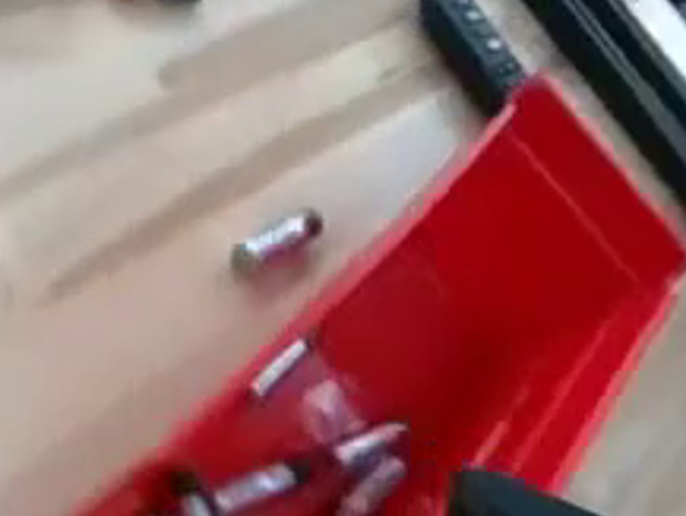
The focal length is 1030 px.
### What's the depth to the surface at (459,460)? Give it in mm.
Its depth is about 412 mm.

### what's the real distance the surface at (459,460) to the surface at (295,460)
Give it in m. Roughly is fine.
That's roughly 0.07 m.

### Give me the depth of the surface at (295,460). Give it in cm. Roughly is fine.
Approximately 39 cm.

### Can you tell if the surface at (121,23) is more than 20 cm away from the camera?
yes

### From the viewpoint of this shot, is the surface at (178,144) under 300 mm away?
no

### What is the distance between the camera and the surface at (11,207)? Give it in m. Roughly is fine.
0.38 m from the camera.

